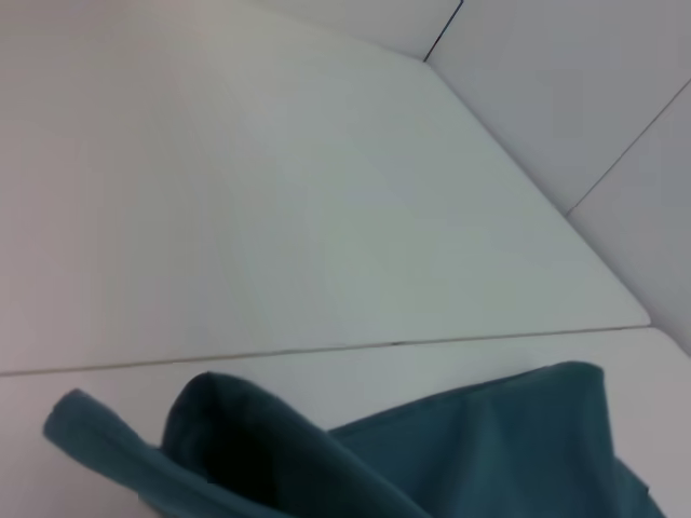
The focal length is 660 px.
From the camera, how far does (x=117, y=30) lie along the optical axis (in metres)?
0.67

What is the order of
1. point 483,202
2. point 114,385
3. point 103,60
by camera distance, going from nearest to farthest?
point 114,385
point 103,60
point 483,202

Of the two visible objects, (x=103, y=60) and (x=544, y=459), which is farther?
(x=103, y=60)

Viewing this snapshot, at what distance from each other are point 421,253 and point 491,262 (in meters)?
0.11

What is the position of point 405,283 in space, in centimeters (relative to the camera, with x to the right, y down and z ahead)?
(6.2, 1.8, 60.5)

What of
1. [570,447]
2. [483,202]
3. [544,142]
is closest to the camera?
[570,447]

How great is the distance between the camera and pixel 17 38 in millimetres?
574

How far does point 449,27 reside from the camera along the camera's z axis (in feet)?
3.67

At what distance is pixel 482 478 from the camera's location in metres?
0.45

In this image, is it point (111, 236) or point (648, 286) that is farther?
point (648, 286)

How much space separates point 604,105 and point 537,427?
22.23 inches

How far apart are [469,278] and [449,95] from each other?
0.51 meters

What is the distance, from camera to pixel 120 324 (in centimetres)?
40.7

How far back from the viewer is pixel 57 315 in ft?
1.27

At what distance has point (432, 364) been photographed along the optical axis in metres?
0.54

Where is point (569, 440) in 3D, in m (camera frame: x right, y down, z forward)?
(0.187, 0.144, 0.537)

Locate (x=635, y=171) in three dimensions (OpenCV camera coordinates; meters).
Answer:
(0.396, -0.124, 0.886)

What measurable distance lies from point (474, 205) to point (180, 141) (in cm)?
38.8

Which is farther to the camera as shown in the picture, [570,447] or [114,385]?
[570,447]

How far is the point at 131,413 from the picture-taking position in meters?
0.37

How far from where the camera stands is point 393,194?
72.5 cm

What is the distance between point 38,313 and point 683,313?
761 millimetres

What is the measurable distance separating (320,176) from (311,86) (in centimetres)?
20.1
